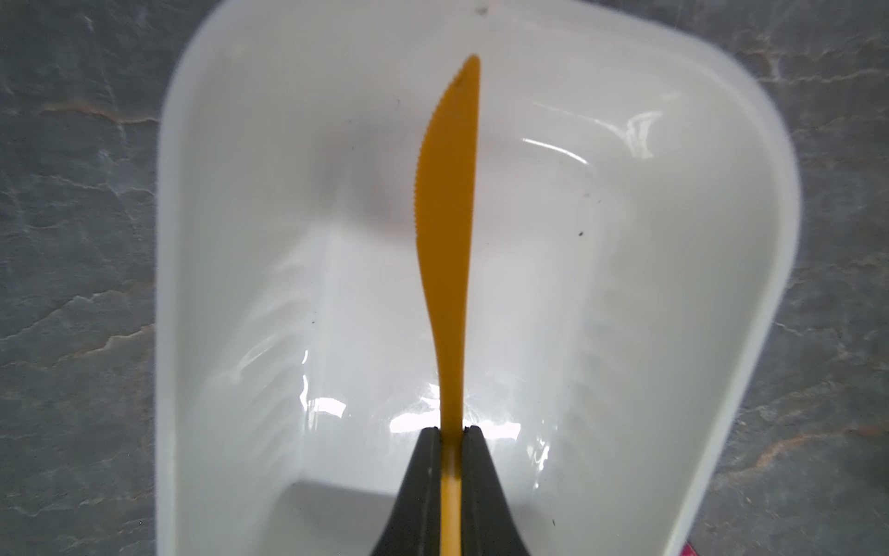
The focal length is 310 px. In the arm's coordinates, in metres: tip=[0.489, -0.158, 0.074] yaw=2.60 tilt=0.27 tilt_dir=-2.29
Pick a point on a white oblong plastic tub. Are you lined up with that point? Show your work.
White oblong plastic tub: pixel (649, 334)
Spot straight below the gripper: (447, 449)
Gap right in the picture ≈ 0.080 m
Gap up in the picture ≈ 0.022 m
Picture right, in the arm's axes = (cos(yaw), sin(yaw)) = (cos(2.60), sin(2.60)) = (-0.857, 0.516)
Picture up, in the arm's axes = (-sin(yaw), cos(yaw)) = (-0.516, -0.857)
Move = gap right × picture right + gap up × picture up = 0.080 × (-0.857, 0.516) + 0.022 × (-0.516, -0.857) = (-0.080, 0.022) m
Target = tip + move = (0.489, -0.158) + (-0.080, 0.022) = (0.409, -0.136) m
Distance to move = √((-0.080)² + 0.022²) = 0.083 m
Lined up (within 0.02 m)? 0.083 ≥ 0.02, so no
